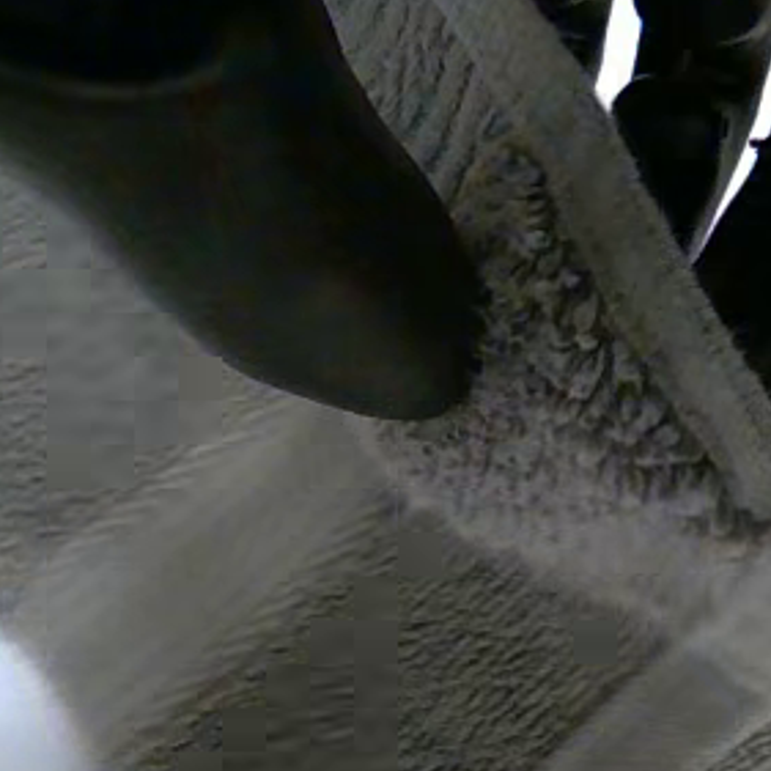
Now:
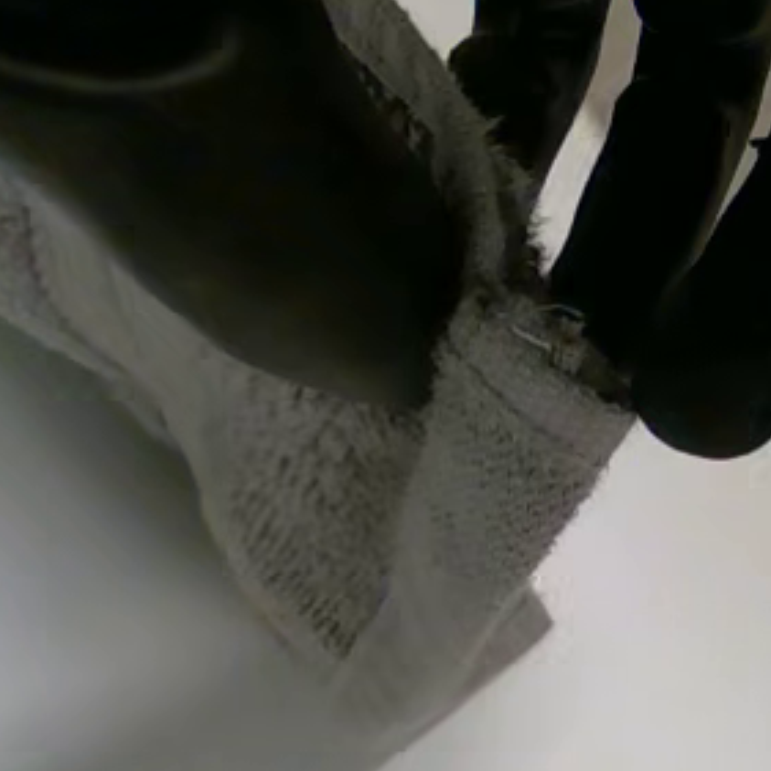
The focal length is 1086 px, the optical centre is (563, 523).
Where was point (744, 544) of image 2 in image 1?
out of view
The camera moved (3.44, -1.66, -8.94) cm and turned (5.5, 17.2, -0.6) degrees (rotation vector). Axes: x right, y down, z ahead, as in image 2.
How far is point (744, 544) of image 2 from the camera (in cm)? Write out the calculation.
Same point in image 1: out of view, so can't triangulate
Estimated depth ≈ 63.2 cm
